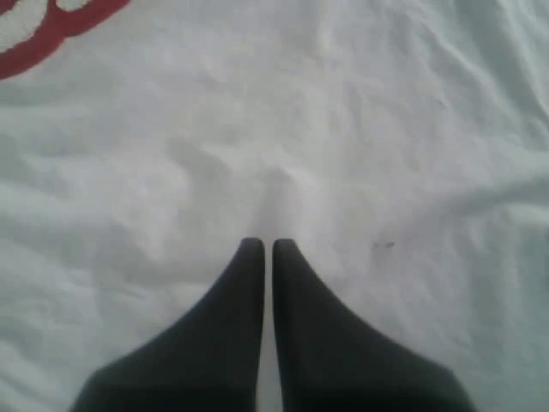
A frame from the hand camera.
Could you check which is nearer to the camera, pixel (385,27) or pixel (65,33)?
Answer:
pixel (65,33)
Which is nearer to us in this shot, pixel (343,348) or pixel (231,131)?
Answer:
pixel (343,348)
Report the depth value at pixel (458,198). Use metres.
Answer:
0.249 meters
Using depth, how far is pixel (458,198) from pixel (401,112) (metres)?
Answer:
0.061 meters
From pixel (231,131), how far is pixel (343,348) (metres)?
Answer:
0.165 meters
